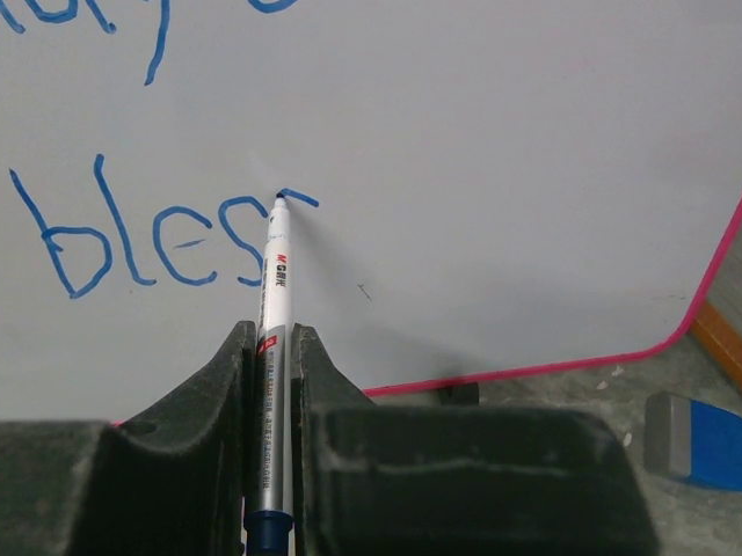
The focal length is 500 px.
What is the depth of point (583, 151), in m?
0.198
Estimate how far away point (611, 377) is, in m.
0.302
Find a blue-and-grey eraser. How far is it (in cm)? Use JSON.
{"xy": [702, 443], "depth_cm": 26.8}
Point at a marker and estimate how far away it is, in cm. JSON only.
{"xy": [268, 521], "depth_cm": 9.8}
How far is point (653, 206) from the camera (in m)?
0.213
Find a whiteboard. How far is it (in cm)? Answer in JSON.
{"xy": [53, 145], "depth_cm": 18.1}
